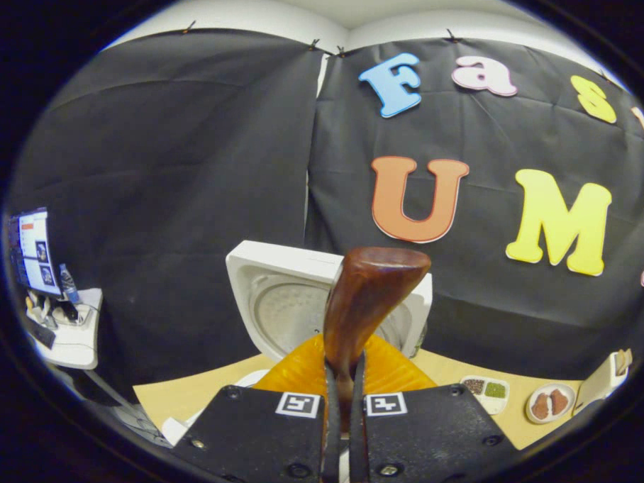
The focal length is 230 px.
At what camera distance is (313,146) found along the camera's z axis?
33.12 inches

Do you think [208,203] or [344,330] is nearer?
[344,330]

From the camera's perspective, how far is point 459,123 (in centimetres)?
53.4

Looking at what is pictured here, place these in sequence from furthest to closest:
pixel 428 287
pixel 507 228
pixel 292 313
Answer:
pixel 507 228 → pixel 292 313 → pixel 428 287

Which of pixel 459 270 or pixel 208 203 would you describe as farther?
pixel 208 203

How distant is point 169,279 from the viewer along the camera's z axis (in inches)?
33.93

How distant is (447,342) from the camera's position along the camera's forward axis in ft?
1.917

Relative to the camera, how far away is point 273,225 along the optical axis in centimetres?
79.4

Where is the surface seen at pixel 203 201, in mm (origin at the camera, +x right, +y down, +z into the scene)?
(-486, -182, 825)

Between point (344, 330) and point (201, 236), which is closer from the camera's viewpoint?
point (344, 330)

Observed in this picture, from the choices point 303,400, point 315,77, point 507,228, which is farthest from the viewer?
point 315,77

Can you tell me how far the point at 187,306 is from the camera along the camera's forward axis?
91.8 centimetres

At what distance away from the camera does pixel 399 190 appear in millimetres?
679

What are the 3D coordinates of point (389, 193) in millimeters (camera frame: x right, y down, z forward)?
(218, -176, 698)

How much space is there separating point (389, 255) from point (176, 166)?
1.086 meters

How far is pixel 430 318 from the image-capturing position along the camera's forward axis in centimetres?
62.7

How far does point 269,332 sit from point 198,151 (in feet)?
3.003

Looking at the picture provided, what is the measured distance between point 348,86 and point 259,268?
0.965m

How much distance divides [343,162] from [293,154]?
189mm

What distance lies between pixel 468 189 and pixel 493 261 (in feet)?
0.827

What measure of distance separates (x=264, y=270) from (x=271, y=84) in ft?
3.009

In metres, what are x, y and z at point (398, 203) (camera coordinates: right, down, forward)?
(0.242, -0.137, 0.686)

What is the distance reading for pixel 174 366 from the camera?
83.1 cm
